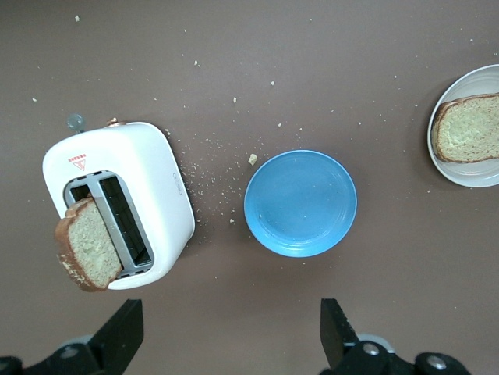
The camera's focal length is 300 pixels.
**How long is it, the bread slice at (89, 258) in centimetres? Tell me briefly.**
It comes to about 10.6cm.

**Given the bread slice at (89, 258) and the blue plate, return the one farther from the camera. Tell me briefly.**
The blue plate is deeper.

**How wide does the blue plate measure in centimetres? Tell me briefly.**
Best guess: 19.7cm.

